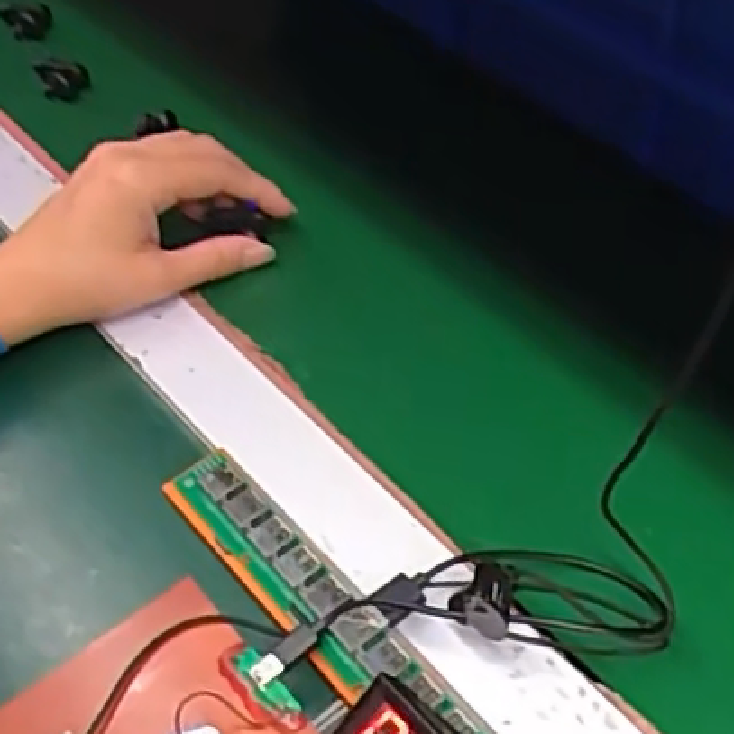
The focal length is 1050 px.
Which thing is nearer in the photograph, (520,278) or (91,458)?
(91,458)

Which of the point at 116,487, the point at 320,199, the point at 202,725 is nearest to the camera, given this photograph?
the point at 202,725

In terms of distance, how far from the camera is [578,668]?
362 mm

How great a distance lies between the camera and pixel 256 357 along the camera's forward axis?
47.5 centimetres

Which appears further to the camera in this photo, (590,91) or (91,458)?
(590,91)

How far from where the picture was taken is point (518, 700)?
359 millimetres

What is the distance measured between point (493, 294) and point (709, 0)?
153 millimetres

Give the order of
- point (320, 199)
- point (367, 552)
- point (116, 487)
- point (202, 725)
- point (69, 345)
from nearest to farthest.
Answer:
point (202, 725) < point (367, 552) < point (116, 487) < point (69, 345) < point (320, 199)

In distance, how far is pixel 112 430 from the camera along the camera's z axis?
0.46 metres

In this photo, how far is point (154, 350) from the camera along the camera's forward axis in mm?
481

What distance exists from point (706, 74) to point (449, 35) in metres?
0.20

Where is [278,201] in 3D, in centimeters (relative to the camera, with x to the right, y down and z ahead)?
(-4.2, -7.9, 50.9)

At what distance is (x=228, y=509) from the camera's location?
1.312ft

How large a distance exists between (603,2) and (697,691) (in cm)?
29.7

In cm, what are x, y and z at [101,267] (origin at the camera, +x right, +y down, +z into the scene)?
(-11.8, -4.4, 47.2)

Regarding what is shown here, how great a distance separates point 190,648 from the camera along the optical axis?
1.207 feet

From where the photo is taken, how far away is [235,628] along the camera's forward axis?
37.2cm

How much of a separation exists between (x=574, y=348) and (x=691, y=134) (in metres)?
0.11

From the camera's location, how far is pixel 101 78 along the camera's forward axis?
0.62 m

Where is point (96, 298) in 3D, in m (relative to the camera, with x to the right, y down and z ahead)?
(-0.123, -0.031, 0.479)

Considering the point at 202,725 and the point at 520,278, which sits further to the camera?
the point at 520,278

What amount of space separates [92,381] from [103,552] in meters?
0.09
